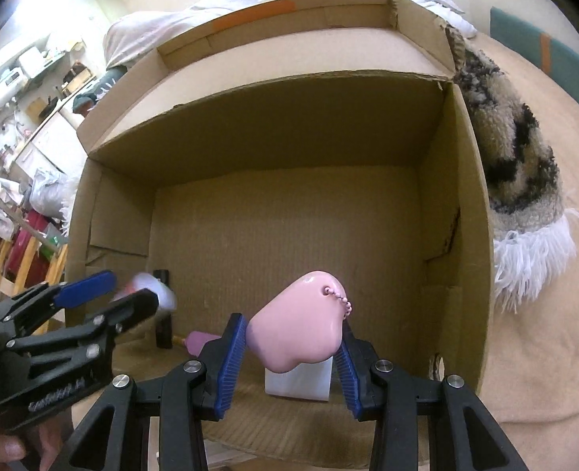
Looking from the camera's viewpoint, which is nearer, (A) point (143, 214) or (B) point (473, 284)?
(B) point (473, 284)

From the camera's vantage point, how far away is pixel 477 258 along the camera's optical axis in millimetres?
80

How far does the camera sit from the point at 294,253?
19.4 centimetres

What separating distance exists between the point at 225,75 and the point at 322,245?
0.146m

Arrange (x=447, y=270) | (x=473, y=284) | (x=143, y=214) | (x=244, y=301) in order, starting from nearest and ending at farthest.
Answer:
1. (x=473, y=284)
2. (x=447, y=270)
3. (x=244, y=301)
4. (x=143, y=214)

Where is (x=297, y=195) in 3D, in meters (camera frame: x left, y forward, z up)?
(-0.007, 0.203, 0.034)

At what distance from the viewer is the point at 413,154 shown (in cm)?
15.9

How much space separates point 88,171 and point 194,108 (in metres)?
0.132

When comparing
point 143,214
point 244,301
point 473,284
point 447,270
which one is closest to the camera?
point 473,284

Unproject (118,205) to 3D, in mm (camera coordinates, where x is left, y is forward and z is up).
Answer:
(171, 201, 35)

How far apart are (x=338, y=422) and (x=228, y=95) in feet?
0.630

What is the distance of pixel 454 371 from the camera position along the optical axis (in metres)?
0.085

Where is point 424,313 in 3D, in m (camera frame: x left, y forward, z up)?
(-0.098, 0.151, -0.055)

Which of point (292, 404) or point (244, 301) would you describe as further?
point (244, 301)

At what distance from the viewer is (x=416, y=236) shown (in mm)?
170

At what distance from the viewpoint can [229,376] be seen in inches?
2.91

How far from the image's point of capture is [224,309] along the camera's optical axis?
0.201 metres

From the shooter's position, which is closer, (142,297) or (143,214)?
(142,297)

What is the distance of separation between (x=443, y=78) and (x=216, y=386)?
0.537ft

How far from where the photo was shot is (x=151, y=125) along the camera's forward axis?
0.449ft

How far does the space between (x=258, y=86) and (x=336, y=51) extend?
0.196 ft

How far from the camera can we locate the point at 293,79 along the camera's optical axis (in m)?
0.106

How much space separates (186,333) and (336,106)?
0.225m
